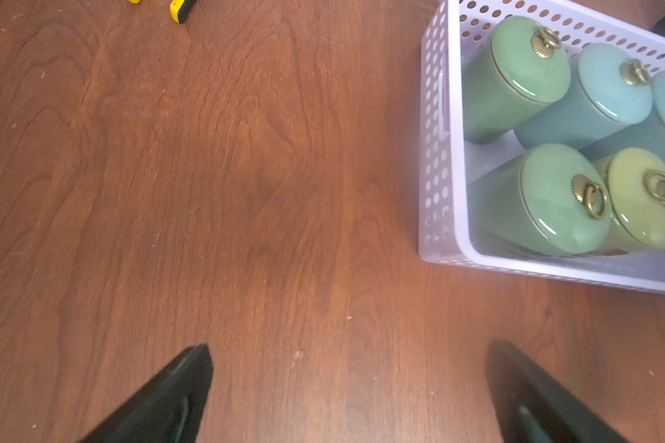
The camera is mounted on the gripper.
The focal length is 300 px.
Question: If the olive tea canister at <646, 194> were pushed straight away from the green canister at <515, 76>, which way would it move from the camera's view, right or left?
Answer: Right.

Question: To keep a tool well away from the green canister at <515, 76>, on which side of the olive tea canister at <646, 194> should it wait, right or left in the image?
Answer: Right.

